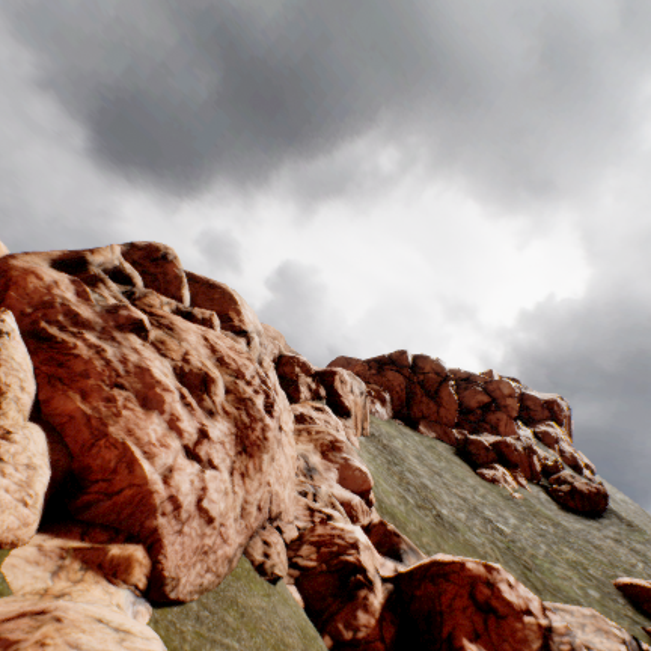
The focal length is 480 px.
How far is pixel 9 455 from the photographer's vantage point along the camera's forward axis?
26.5 feet

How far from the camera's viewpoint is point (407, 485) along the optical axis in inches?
1560

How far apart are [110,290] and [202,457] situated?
219 inches

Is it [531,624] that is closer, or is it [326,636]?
[326,636]

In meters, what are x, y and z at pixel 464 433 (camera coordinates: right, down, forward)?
(19.07, 15.07, 64.04)

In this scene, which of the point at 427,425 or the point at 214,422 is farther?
the point at 427,425

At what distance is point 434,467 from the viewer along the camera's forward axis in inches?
1941

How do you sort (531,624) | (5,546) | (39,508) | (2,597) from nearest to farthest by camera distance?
1. (2,597)
2. (5,546)
3. (39,508)
4. (531,624)

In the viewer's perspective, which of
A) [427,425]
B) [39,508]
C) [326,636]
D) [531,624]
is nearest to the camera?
[39,508]

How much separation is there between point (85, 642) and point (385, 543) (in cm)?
1772

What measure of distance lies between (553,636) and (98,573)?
39.2ft

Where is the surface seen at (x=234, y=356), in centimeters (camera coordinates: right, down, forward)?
(-266, 101, 1421)

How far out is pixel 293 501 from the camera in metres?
18.2

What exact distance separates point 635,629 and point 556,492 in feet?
88.8

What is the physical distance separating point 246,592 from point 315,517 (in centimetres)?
812

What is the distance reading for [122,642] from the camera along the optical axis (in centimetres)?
492

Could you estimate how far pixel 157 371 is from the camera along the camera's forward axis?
37.6ft

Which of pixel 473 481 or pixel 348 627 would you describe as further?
pixel 473 481

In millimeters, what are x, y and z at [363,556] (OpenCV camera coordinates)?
(1188, 7145, 13992)

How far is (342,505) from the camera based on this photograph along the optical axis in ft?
78.5

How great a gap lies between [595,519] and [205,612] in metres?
59.5

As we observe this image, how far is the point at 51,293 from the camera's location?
38.6ft

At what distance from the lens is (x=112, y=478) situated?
9285 mm
